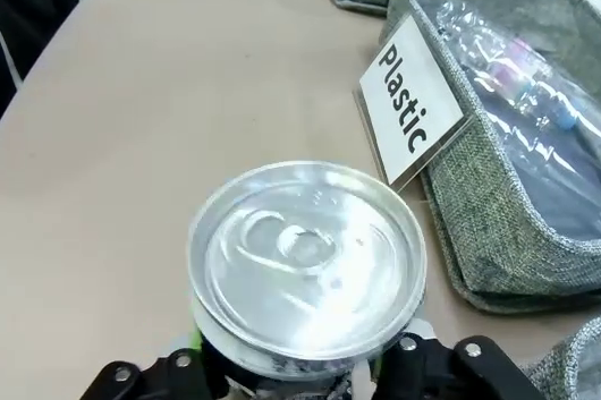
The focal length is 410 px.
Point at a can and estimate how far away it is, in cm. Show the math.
Position in the image: (307, 261)
Edges: (189, 270), (424, 270)
Size in pixels = 424 - 189 = 235 px
Actual size: about 5.9 cm
Depth = focal length * actual size / size in pixels = 410 * 5.9 / 235 = 10.3 cm
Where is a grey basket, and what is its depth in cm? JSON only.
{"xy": [511, 265], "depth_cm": 18.4}
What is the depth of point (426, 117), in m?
0.245
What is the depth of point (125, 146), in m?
0.279
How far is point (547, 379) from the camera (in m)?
0.132
